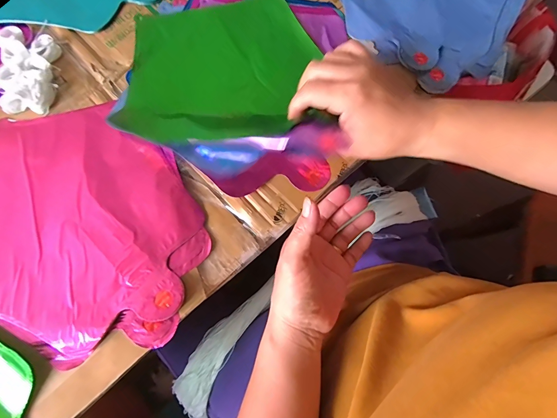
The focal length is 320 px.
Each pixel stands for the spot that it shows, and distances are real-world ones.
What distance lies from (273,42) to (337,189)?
184 mm

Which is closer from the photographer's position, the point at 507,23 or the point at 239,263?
the point at 239,263

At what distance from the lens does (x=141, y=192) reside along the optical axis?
306mm

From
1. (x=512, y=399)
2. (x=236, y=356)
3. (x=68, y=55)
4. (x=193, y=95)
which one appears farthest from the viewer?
(x=236, y=356)

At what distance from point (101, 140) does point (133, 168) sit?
0.155 ft

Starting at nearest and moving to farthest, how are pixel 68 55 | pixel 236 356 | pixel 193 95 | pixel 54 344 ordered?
1. pixel 54 344
2. pixel 193 95
3. pixel 68 55
4. pixel 236 356

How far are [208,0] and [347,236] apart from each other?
315mm

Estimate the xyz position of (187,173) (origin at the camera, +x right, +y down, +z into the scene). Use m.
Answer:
(-0.092, -0.036, 0.320)

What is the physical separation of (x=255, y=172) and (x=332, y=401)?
0.22 metres

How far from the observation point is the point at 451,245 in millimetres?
957

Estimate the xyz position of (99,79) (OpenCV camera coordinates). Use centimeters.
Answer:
(-19.7, -14.2, 34.7)

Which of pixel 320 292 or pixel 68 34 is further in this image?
pixel 68 34

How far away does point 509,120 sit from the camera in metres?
0.26

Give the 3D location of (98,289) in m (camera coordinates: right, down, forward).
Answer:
(-0.158, 0.071, 0.279)

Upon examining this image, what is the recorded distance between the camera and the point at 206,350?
1.467 ft

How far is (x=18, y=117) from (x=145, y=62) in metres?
0.15

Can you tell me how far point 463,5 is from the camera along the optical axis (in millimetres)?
370

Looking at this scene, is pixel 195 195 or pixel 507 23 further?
pixel 507 23

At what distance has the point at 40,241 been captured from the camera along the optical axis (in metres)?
0.29

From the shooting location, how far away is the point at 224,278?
291 mm

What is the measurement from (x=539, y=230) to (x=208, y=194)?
2.325 ft

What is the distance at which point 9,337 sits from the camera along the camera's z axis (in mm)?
272

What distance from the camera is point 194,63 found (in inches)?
13.31
